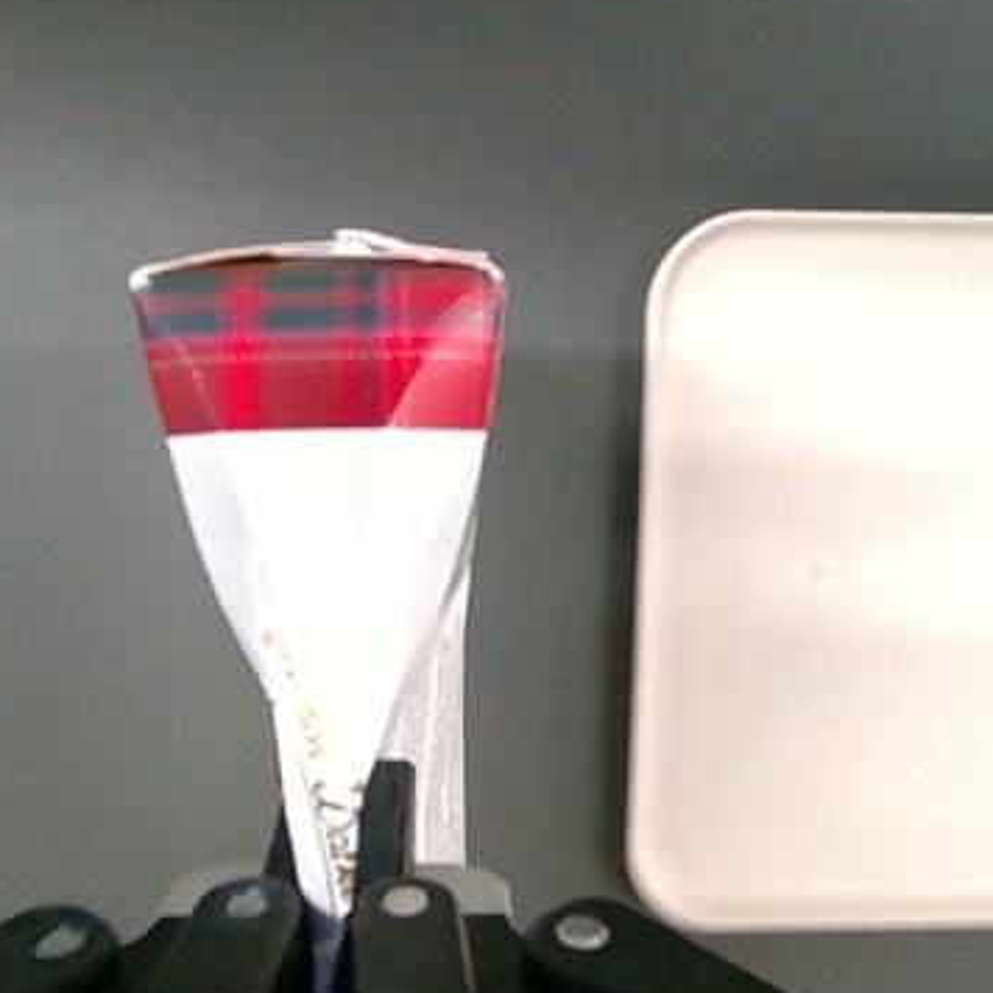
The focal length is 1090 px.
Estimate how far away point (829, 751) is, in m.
0.40
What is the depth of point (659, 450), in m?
0.39
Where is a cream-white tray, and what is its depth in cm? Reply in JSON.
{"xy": [969, 656], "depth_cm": 39.8}
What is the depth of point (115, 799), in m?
0.40
